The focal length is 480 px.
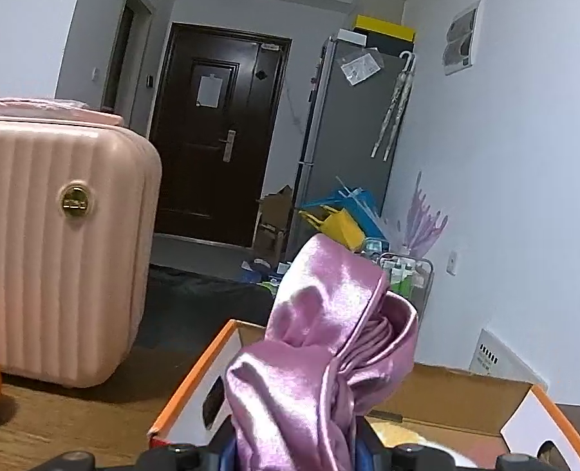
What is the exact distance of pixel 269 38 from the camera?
14.598 feet

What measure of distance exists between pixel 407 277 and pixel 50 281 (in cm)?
165.8

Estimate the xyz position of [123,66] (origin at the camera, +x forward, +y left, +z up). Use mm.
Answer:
(3735, 1389, 1463)

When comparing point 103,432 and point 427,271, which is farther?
point 427,271

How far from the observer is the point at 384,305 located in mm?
168

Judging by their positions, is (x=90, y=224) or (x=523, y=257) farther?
(x=523, y=257)

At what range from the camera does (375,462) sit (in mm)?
99

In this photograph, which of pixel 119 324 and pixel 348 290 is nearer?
pixel 348 290

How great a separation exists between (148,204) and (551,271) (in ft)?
3.697

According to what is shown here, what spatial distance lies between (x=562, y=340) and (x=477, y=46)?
4.585 ft

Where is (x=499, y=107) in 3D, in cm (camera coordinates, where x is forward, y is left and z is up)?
(164.4, -77.1, 50.0)

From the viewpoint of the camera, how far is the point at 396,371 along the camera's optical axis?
0.517ft

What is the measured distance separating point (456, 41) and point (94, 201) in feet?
7.276

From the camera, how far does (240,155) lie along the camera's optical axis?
467.2 centimetres

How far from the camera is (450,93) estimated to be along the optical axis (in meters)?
2.171

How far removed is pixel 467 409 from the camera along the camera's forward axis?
453mm

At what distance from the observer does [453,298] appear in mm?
1760

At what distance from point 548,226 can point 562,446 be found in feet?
3.370

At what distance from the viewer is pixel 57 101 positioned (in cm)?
42.4

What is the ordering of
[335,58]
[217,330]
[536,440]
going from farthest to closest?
[335,58] → [217,330] → [536,440]

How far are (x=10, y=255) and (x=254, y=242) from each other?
436.8 centimetres

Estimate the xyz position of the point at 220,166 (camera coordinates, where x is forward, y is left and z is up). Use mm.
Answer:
(4676, 677, 681)

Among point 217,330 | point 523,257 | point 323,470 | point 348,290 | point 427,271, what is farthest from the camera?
point 427,271
